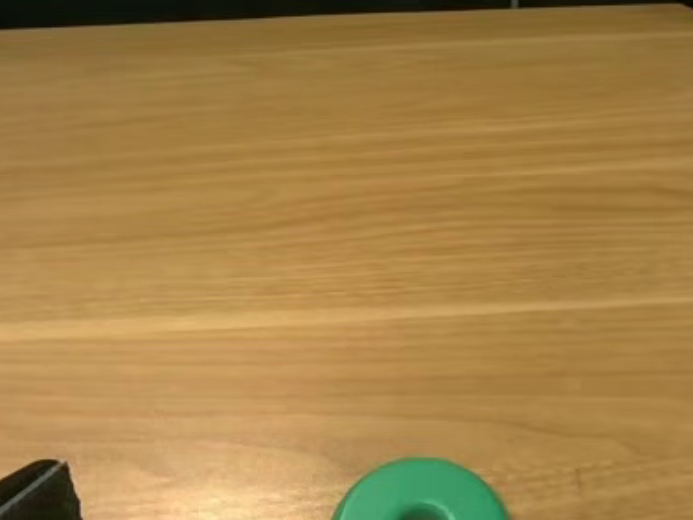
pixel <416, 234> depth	14.0 in
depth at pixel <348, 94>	18.8 in
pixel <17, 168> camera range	17.1 in
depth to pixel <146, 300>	13.2 in
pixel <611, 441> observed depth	10.0 in
